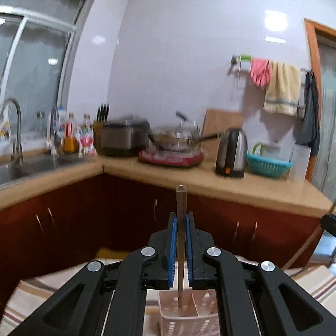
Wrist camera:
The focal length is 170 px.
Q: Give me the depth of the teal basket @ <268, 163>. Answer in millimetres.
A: approximately 798 mm
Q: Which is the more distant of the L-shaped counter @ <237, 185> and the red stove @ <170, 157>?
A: the red stove
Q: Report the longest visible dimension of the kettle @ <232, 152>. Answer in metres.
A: approximately 0.221 m
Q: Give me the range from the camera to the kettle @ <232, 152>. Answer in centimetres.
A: approximately 73.1 cm
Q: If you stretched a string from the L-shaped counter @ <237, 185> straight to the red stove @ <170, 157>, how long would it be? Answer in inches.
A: approximately 13.7 in
